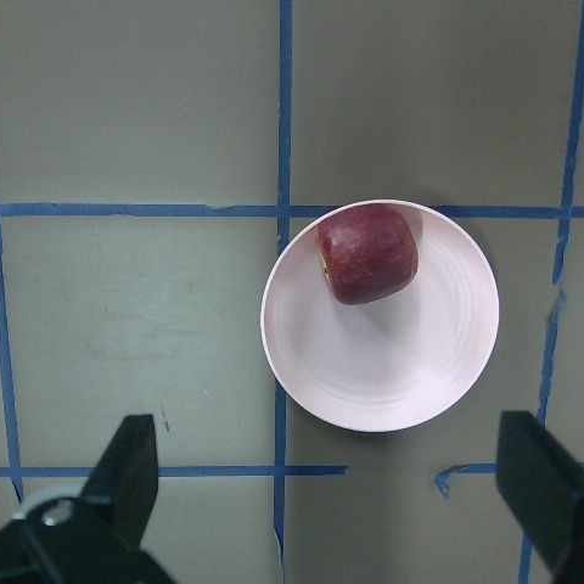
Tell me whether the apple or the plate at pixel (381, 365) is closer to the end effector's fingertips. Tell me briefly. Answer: Looks like the apple.
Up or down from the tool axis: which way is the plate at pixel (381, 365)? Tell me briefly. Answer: Move the gripper down.
